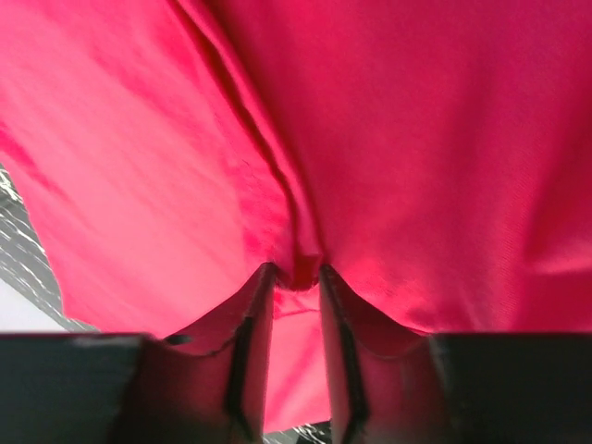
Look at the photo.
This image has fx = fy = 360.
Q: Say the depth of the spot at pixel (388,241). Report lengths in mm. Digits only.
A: 130
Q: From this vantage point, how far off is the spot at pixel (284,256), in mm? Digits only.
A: 155
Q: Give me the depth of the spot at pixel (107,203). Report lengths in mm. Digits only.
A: 235
